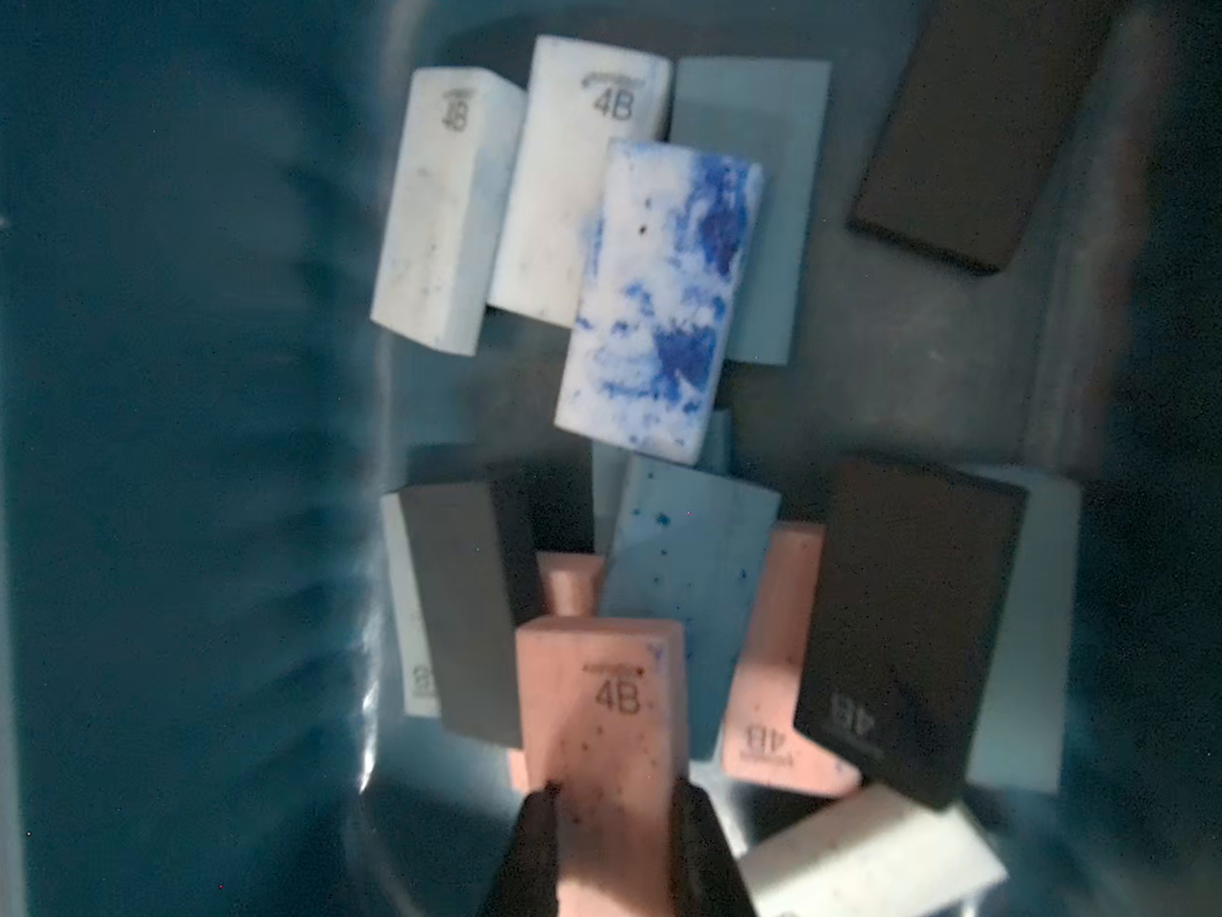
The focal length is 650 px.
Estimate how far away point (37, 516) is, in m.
0.087
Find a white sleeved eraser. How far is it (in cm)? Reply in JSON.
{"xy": [464, 116], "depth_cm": 11.0}
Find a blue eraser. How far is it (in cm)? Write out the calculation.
Position in the image: (695, 521)
Edges: (603, 589), (747, 627)
Size in the image = √((747 - 603)² + (627 - 589)²) = 149 px
True size ≈ 2.5 cm
Depth = focal length · true size / size in the image = 650 · 2.5 / 149 = 10.9 cm
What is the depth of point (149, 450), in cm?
10.0
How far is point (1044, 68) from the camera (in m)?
0.093
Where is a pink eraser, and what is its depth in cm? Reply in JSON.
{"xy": [598, 669], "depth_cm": 9.2}
